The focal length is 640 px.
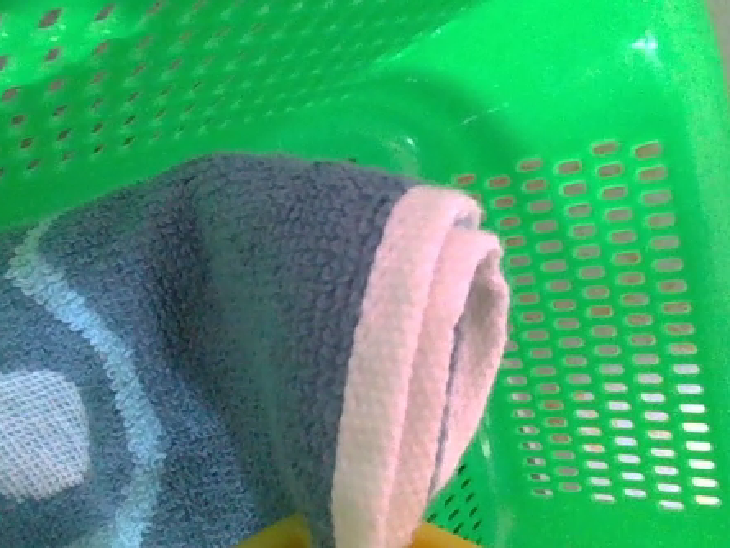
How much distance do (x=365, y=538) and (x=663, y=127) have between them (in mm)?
150

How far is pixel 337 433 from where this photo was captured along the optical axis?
67 millimetres

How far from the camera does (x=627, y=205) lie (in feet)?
0.624

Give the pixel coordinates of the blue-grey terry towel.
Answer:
[145,330]

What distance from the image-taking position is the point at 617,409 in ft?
0.721

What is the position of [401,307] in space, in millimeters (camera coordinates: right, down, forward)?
(4, 4, 68)

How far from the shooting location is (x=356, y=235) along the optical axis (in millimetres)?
73

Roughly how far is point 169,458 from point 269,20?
92 mm

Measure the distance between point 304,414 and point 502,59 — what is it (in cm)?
13.8

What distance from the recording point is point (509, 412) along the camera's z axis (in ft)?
0.810

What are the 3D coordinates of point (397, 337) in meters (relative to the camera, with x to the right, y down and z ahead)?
(0.003, 0.007, 0.068)

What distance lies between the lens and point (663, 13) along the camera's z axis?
15.6cm

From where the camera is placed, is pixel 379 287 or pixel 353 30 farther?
pixel 353 30

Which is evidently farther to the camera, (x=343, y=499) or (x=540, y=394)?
(x=540, y=394)

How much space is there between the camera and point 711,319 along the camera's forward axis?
0.619 feet

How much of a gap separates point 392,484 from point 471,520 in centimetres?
19.5

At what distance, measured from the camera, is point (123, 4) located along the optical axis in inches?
3.49
